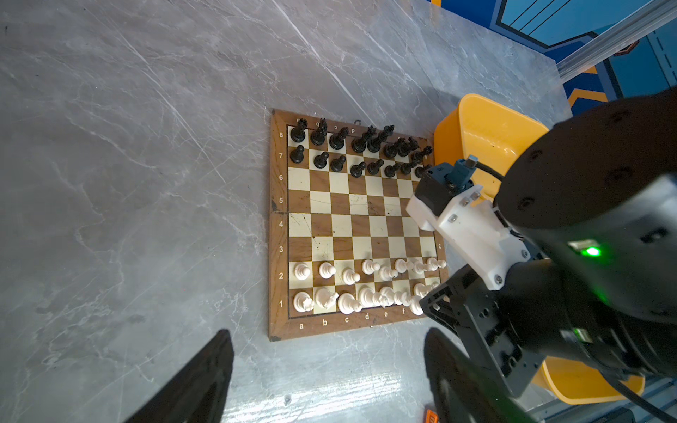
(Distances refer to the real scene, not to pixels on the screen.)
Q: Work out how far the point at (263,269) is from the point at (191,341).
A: Looks like 86 mm.
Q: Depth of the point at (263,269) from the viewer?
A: Roughly 257 mm.
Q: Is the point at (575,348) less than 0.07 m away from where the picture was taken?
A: no
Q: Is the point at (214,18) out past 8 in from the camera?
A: yes
